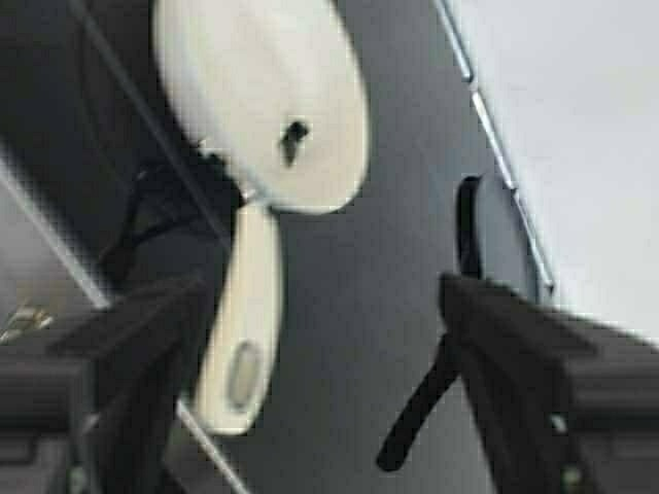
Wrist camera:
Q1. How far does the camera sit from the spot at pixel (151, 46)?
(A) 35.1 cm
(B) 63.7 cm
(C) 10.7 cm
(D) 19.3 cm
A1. (A) 35.1 cm

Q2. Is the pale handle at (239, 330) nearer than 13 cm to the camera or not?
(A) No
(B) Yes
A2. (A) No

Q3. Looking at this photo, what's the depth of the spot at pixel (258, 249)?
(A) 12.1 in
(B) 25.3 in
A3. (A) 12.1 in

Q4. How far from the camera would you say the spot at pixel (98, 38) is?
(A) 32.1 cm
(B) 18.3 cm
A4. (A) 32.1 cm

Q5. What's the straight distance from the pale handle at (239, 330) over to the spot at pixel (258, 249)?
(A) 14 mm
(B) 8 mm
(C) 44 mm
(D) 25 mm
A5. (C) 44 mm

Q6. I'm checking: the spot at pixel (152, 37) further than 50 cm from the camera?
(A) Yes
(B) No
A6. (B) No

